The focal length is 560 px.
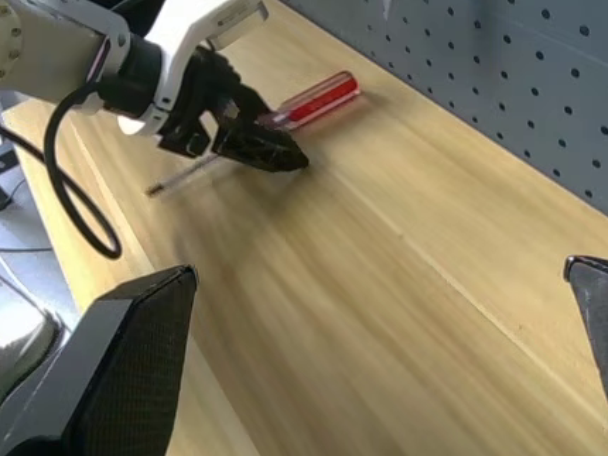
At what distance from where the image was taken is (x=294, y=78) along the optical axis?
473 mm

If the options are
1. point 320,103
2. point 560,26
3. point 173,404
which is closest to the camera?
point 173,404

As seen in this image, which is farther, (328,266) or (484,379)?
(328,266)

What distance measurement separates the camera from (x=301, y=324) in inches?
12.52

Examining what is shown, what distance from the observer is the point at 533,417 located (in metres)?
0.256

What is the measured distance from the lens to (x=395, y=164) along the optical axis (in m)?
0.383

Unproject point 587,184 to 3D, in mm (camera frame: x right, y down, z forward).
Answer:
(165, -25, 316)

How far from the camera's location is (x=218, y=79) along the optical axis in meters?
0.349

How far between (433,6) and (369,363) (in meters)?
0.224

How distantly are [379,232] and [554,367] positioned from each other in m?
0.128

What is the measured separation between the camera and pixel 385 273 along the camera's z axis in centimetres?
32.7

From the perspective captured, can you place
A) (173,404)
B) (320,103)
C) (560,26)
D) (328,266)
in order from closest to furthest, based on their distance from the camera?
(173,404), (560,26), (328,266), (320,103)

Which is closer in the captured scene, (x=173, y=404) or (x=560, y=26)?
(x=173, y=404)

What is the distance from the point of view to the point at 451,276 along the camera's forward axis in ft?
1.034

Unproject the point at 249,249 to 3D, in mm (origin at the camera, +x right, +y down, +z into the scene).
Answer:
(-35, 14, 365)

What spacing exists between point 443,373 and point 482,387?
0.067ft

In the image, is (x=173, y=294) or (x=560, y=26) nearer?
(x=173, y=294)

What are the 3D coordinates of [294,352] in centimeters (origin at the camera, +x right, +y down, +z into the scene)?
(-0.5, 6.9, 30.8)

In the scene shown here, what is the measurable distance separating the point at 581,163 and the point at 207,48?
0.232 metres

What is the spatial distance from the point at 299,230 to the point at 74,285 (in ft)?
0.512

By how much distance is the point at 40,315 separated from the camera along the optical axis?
1.316 m

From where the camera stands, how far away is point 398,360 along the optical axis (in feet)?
0.952

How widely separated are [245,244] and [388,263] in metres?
0.097
